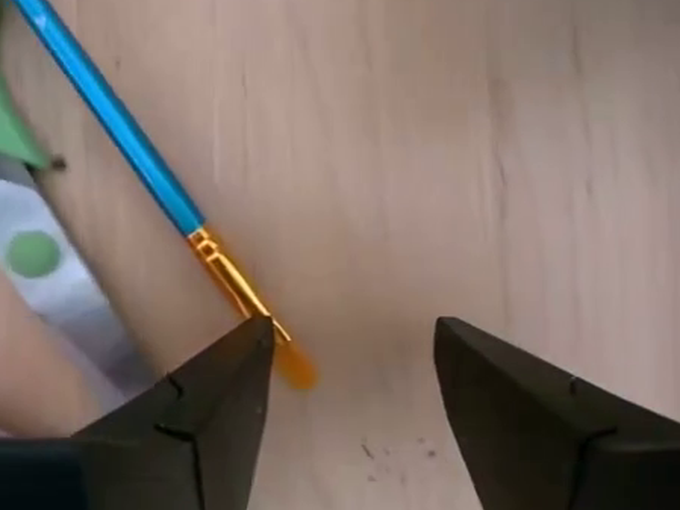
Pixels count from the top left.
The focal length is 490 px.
What's the camera depth reading for the point at [552, 64]? Use a full sentence.
=> From where the picture was taken, the point at [552, 64] is about 105 mm away.
From this vantage point, how far off is the blue brush at [143, 168]? Use a full sentence.
=> In this image, the depth of the blue brush at [143, 168] is roughly 93 mm.
Tell me how far it is between the blue brush at [143, 168] and the point at [552, 64]. Use a full sentence.
=> The point at [552, 64] lies at a distance from the blue brush at [143, 168] of about 87 mm.
Give me the depth of the point at [21, 223]. Use a full sentence.
=> From the lens, the point at [21, 223] is about 92 mm away.
